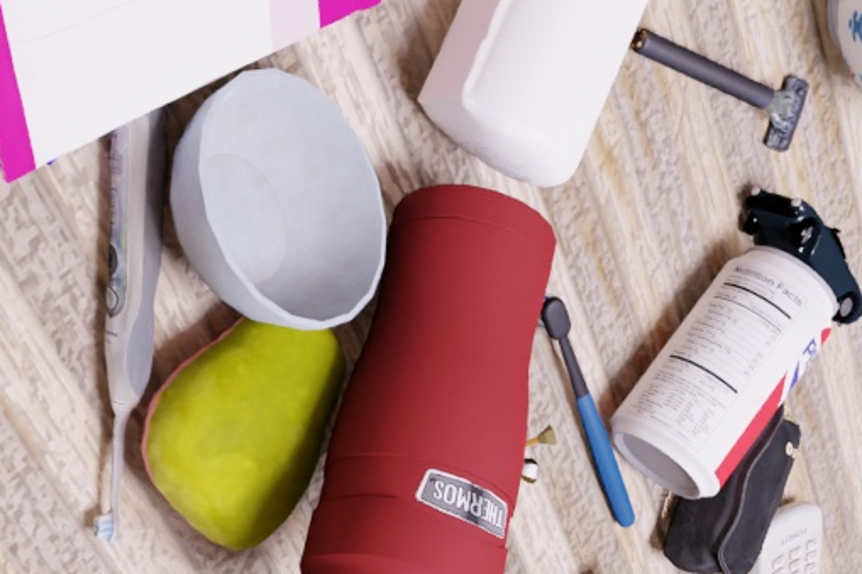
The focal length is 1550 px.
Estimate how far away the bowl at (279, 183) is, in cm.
63.6
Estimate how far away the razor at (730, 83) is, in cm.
82.3
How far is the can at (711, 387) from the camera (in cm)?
85.6
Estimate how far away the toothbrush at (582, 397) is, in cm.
83.6
